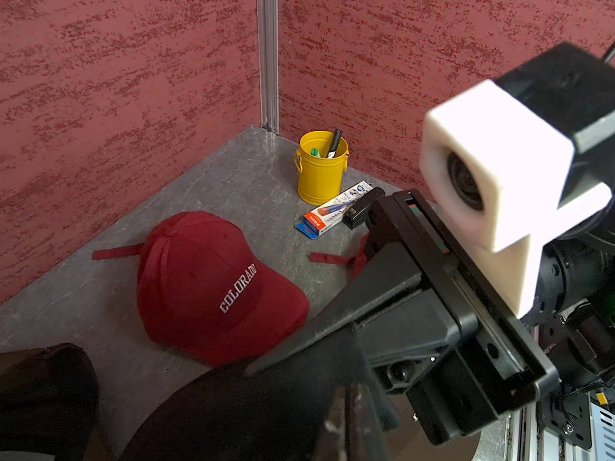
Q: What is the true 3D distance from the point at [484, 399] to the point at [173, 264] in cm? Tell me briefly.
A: Measured in 3D, the distance from the point at [484, 399] to the point at [173, 264] is 39.6 cm.
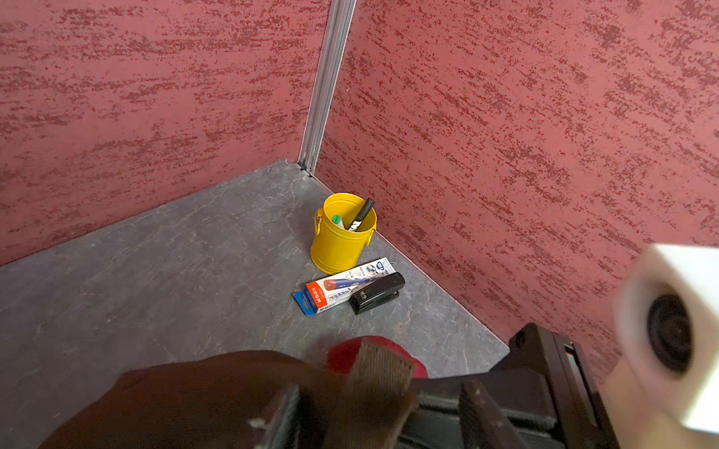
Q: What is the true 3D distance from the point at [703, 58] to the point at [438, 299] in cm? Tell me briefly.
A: Measured in 3D, the distance from the point at [703, 58] to the point at [438, 299] is 50.2 cm.
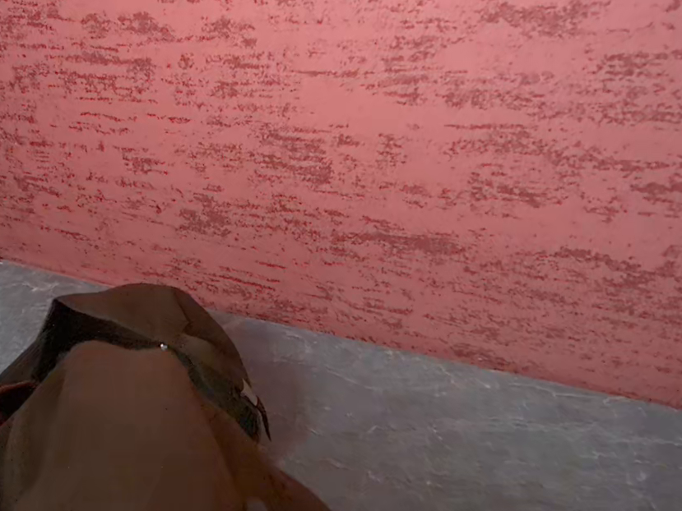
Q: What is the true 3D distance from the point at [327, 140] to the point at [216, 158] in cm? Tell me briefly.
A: Measured in 3D, the distance from the point at [327, 140] to the point at [216, 158] is 12.8 cm.
